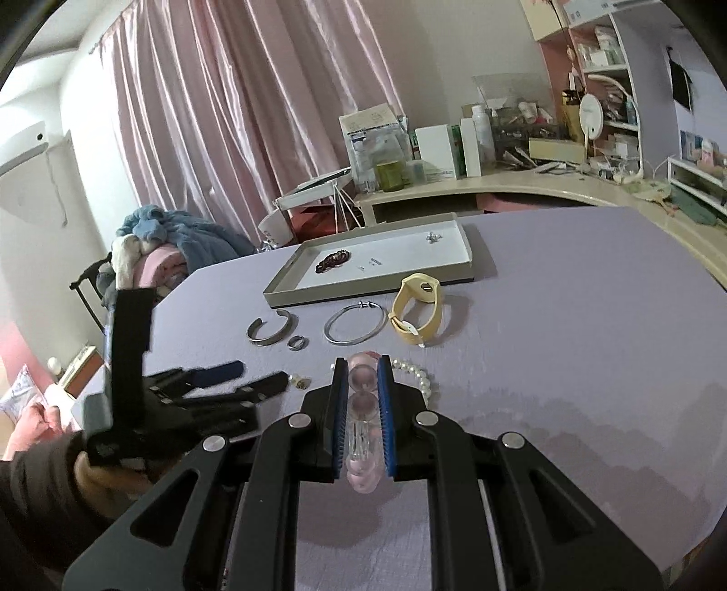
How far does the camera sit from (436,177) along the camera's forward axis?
84.0 cm

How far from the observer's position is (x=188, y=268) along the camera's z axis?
101.9 centimetres

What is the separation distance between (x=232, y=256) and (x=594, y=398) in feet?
4.559

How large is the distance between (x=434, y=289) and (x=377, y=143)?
28.59 inches

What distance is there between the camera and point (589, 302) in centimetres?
23.3

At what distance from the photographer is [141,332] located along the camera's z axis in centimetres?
12.3

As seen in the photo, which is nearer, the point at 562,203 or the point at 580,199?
the point at 580,199

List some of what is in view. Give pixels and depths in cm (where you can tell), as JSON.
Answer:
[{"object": "cluttered desk", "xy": [523, 182], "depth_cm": 66.9}, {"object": "pink bead bracelet", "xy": [362, 409]}]

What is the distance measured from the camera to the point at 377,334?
29.8cm

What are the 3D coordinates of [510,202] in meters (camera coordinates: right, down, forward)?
(0.426, -0.269, 0.698)

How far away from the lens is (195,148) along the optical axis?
114.0cm

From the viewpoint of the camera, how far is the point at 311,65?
90.2 cm

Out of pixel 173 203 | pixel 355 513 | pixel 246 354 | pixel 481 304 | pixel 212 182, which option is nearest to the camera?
pixel 355 513

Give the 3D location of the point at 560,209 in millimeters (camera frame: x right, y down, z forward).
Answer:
(388, -169, 435)

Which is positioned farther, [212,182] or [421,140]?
[212,182]

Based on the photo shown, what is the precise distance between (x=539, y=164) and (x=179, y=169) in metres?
1.735

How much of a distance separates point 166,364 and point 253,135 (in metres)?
1.066

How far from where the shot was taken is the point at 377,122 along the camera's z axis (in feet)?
2.846
